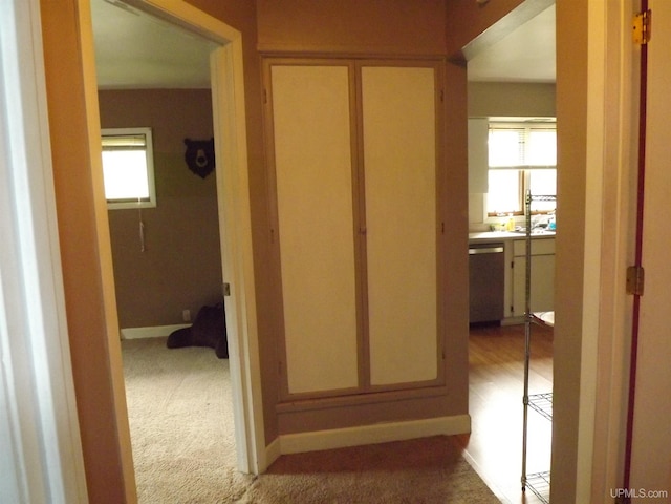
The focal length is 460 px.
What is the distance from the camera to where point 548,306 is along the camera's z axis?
4711 millimetres

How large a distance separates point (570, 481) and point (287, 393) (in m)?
1.41

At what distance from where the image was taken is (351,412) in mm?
2576

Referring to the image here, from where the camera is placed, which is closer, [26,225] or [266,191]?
[26,225]

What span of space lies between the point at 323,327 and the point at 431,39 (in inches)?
64.3

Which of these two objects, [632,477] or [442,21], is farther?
[442,21]

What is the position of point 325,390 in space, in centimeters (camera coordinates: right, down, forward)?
(-5, 76, 254)

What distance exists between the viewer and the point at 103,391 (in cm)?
132

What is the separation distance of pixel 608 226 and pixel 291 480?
1.82 m

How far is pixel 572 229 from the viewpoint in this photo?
1508mm

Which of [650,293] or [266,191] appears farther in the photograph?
[266,191]

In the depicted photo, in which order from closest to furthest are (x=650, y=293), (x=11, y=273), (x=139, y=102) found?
1. (x=11, y=273)
2. (x=650, y=293)
3. (x=139, y=102)

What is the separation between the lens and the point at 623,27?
52.1 inches

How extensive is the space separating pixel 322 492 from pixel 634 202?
70.4 inches

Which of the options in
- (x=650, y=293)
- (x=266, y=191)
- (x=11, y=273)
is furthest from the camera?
(x=266, y=191)

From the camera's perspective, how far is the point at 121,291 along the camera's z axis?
4676 millimetres

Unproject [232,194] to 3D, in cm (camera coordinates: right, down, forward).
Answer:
(-48, -27, 216)

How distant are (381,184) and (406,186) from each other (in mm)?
141

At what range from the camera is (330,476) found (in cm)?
230

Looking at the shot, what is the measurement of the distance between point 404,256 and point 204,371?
2.14 meters

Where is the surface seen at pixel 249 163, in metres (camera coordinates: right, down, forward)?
(-0.42, -0.43, 2.21)

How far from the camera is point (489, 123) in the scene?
497 cm

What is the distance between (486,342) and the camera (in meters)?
4.32
